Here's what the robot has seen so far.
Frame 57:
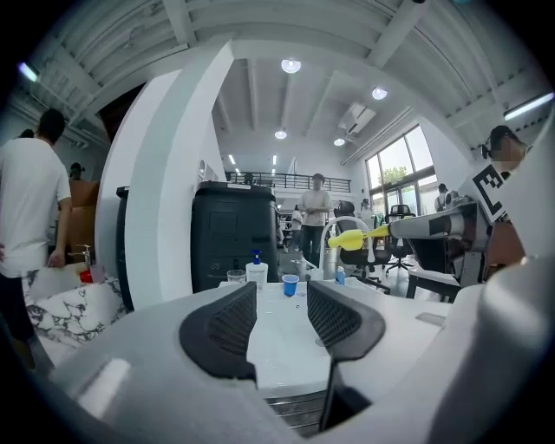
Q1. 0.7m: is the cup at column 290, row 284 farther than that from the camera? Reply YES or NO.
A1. NO.

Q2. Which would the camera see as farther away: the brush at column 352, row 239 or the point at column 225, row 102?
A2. The point at column 225, row 102.

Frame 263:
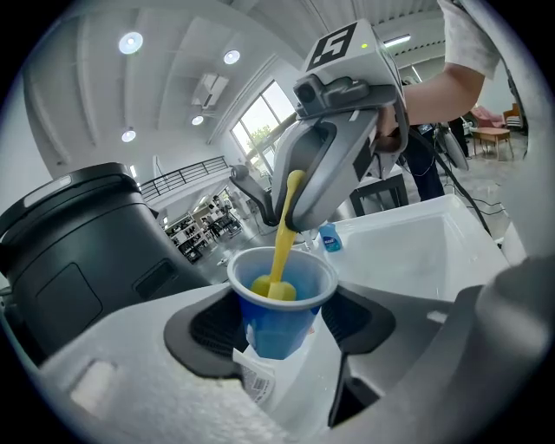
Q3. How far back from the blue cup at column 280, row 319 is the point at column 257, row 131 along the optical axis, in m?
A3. 4.8m.

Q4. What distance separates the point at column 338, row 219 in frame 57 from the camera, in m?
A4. 0.5m.

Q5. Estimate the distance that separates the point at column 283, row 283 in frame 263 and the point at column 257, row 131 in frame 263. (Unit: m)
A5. 6.1m.

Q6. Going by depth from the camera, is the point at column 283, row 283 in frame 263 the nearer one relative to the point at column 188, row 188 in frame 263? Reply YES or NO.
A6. YES.

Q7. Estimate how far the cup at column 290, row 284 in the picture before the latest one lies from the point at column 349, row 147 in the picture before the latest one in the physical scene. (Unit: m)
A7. 7.2m.

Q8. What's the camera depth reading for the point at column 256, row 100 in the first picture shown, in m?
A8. 3.7m.

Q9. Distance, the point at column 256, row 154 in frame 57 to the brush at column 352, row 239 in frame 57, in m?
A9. 6.3m.

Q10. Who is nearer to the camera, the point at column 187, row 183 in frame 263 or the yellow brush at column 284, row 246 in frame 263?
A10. The yellow brush at column 284, row 246 in frame 263.

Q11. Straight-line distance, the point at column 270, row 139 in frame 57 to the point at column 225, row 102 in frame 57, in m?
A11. 2.4m.

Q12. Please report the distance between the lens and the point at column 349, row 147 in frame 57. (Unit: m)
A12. 5.6m.

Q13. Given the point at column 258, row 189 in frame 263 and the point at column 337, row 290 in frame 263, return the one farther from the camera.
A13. The point at column 258, row 189 in frame 263.

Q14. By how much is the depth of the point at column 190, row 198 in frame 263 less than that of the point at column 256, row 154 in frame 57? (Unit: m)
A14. 0.8m.

